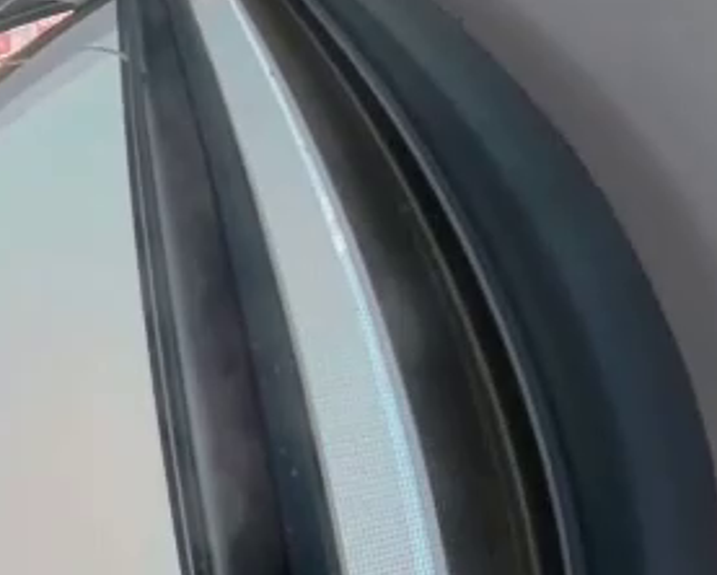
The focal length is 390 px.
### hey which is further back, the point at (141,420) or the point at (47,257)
point at (47,257)

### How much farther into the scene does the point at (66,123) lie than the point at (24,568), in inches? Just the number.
9

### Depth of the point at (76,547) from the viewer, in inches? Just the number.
7

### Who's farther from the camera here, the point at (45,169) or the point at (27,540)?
point at (45,169)

